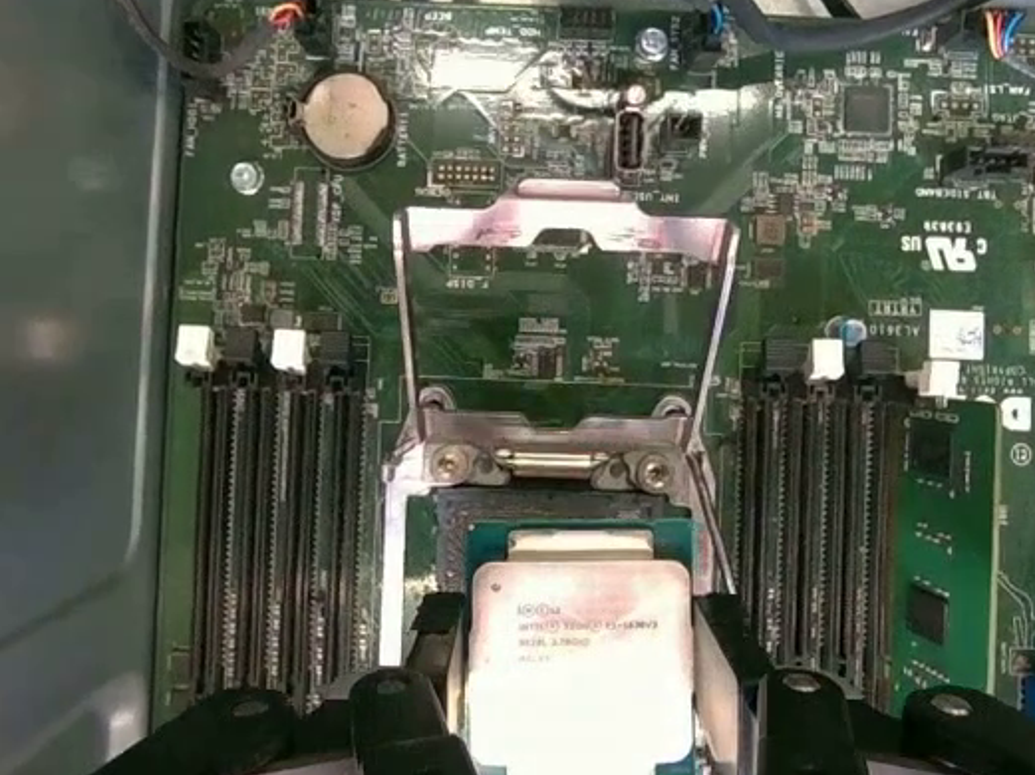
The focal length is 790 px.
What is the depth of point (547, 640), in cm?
15.2
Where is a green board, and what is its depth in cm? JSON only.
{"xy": [825, 154], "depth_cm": 18.6}
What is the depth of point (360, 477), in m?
0.18
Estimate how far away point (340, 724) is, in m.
0.10
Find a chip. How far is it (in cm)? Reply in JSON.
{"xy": [926, 607], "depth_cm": 16.3}
